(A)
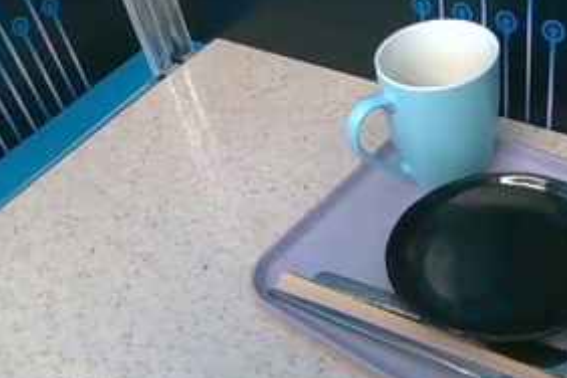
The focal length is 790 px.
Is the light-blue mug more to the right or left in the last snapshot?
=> right
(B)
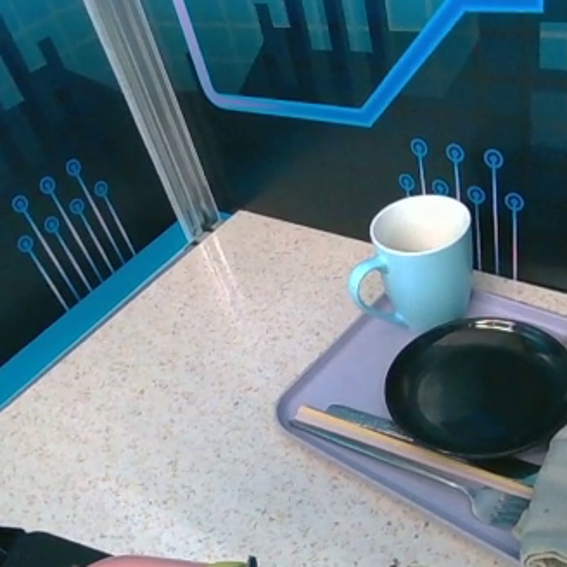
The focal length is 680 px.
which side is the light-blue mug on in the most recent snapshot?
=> right
